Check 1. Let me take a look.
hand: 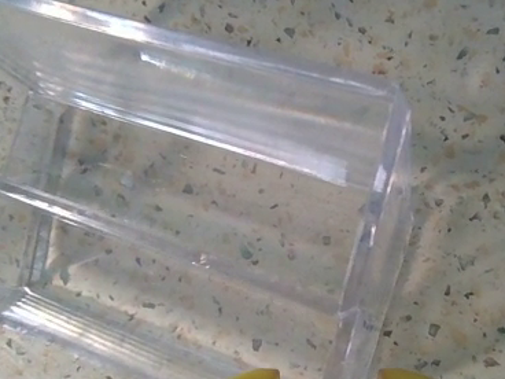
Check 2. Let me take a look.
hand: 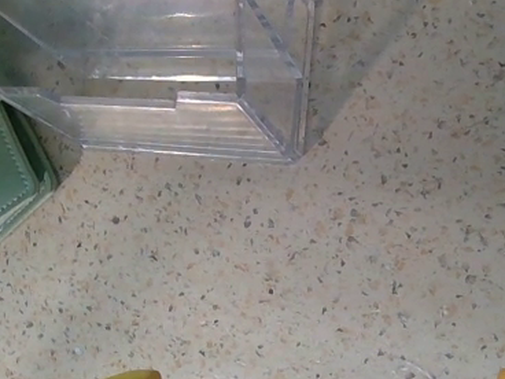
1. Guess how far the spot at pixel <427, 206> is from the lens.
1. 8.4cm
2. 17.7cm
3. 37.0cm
2. 17.7cm
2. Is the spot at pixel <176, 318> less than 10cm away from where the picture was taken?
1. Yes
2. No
2. No
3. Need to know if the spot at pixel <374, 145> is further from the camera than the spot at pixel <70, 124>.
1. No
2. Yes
1. No
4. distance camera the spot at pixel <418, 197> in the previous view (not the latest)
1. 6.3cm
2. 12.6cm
2. 12.6cm
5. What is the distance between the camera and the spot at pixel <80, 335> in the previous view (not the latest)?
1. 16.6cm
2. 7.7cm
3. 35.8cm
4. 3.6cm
1. 16.6cm
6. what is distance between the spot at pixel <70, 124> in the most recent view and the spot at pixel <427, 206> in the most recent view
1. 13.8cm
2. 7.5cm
1. 13.8cm
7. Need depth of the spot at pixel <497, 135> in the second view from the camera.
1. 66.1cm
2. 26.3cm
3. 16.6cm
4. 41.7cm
3. 16.6cm
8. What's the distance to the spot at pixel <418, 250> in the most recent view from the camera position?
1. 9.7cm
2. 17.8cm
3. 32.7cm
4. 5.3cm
2. 17.8cm
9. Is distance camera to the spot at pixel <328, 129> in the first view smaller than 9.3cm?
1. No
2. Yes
1. No
